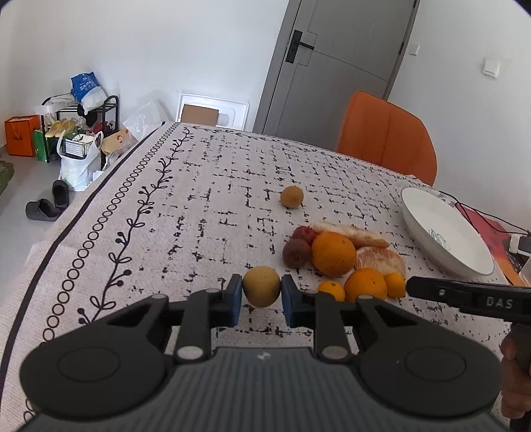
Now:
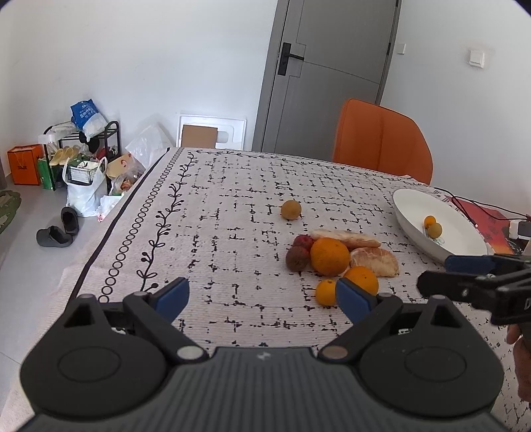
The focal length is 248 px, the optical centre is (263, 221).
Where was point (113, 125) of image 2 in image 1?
[113, 100]
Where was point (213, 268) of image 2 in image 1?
[197, 257]
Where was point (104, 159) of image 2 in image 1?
[100, 133]
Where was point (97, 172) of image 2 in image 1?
[92, 146]
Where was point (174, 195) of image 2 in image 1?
[163, 170]
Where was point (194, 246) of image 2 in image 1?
[178, 229]
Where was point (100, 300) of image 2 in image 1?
[64, 285]
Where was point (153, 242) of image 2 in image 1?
[132, 220]
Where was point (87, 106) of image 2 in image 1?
[88, 79]
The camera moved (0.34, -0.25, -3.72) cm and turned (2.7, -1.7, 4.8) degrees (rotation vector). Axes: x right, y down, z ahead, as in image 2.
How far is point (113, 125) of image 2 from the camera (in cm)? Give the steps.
Same point in image 1: (113, 100)
Lens distortion: too large to triangulate
Depth by eye ~ 145.1 cm
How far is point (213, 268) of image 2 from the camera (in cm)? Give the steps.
Same point in image 1: (197, 257)
Lens distortion: small
With the camera's turn undone = (197, 257) rotated by (-2.7, 1.7, -4.8) degrees = (208, 274)
Disparity in y = 274 - 268 = 6 px, too small to triangulate
Depth by eye ~ 23.3 cm
